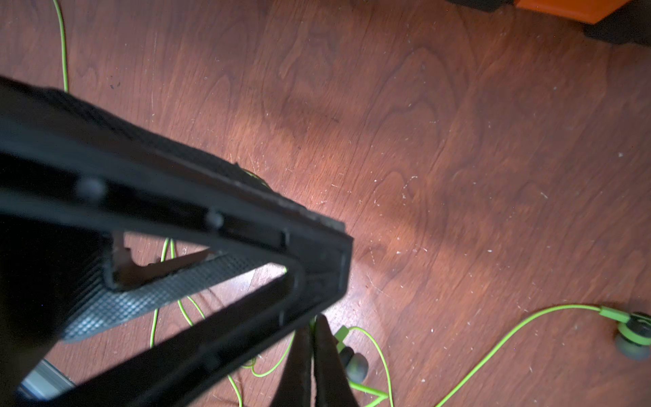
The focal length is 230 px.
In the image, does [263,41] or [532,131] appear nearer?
[532,131]

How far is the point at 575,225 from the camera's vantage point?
0.436 feet

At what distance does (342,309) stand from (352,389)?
11.2 centimetres

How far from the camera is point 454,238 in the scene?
0.15m

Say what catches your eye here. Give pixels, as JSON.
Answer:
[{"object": "black phone", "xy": [176, 204]}]

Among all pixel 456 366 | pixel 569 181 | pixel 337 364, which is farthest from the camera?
pixel 456 366

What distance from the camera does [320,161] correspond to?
16.4 centimetres

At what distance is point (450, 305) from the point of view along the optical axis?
15.2 cm

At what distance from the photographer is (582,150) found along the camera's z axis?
0.13m

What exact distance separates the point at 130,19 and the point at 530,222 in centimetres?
32.5

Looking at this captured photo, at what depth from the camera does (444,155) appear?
0.477 feet

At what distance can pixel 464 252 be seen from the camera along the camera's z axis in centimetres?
14.8

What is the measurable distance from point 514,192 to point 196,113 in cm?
22.8

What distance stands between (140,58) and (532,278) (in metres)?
0.32

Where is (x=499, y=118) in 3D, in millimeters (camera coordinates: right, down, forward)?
(111, -45, 137)

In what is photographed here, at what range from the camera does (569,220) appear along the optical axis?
133mm

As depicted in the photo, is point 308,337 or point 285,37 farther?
point 285,37

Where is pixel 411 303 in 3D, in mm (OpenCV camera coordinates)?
(67, 67, 158)
